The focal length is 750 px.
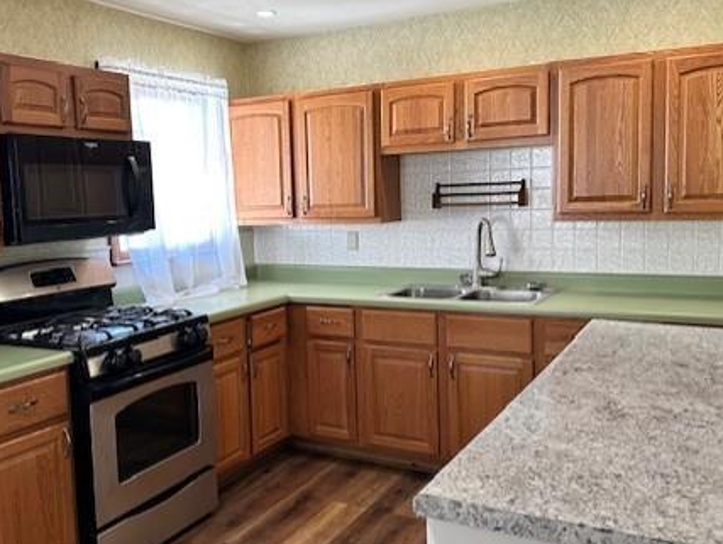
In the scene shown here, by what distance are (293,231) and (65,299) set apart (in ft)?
5.71

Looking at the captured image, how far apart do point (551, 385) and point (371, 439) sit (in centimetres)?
212

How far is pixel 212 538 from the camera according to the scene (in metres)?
3.09

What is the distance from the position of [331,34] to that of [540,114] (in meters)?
1.45

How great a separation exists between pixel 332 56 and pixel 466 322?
6.02ft

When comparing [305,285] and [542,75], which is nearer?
[542,75]

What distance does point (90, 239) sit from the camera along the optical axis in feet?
10.9

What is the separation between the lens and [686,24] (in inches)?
142

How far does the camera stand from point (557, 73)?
355 centimetres

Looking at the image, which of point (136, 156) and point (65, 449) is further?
point (136, 156)

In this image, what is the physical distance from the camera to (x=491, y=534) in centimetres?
119

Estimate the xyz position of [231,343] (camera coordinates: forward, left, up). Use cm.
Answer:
(355, 63, -34)

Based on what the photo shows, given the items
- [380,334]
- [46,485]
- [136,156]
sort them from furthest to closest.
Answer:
[380,334]
[136,156]
[46,485]

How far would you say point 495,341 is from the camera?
353 cm

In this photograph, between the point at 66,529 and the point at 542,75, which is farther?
the point at 542,75

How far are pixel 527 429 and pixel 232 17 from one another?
3.07 m

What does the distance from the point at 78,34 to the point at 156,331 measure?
1519 mm

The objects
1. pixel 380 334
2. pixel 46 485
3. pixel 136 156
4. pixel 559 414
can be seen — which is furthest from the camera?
pixel 380 334

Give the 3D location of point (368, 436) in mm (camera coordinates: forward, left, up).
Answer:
(3892, -31, -848)

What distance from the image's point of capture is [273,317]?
3.85m

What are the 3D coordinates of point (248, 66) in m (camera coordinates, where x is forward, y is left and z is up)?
(4.62, 0.71, 1.28)

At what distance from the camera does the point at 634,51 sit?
3.66m

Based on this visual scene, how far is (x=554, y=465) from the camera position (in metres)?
1.36
